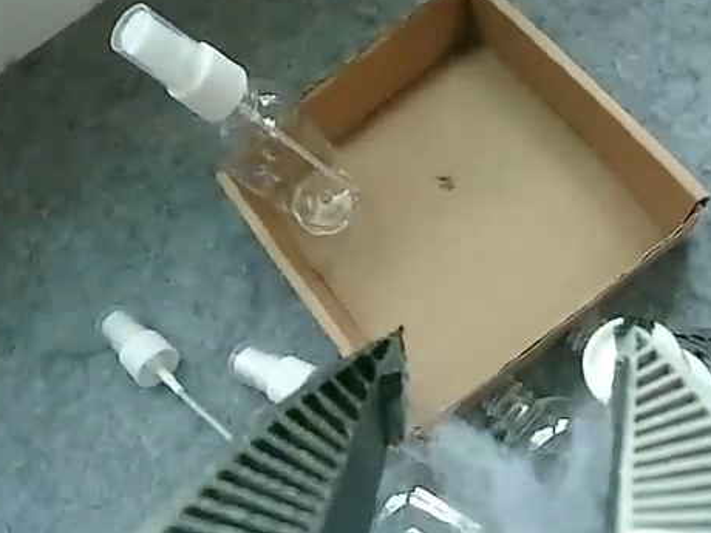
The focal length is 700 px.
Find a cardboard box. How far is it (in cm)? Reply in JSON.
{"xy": [518, 192], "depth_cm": 33.4}
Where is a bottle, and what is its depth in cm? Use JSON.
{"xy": [280, 156], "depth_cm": 27.8}
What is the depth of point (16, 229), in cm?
38.8
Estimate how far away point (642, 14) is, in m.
0.348
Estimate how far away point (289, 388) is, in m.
0.307
